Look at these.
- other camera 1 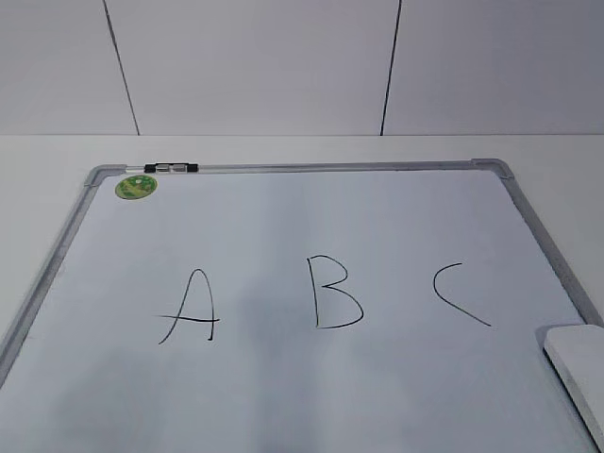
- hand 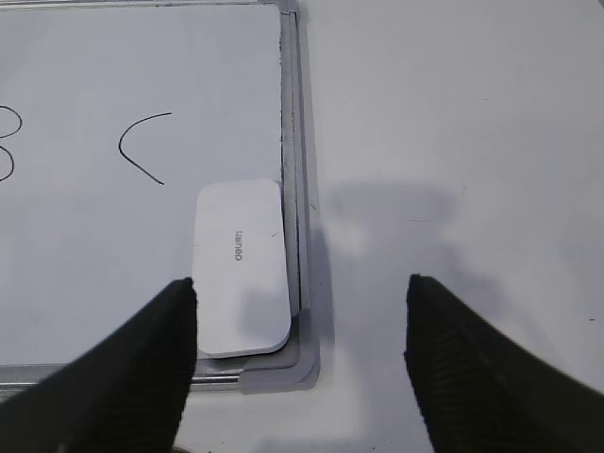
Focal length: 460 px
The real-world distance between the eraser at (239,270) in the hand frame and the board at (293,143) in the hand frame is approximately 14.8 cm.
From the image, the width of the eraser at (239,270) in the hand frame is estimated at 6.0 cm.
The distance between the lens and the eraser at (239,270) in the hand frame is 29.4 cm.
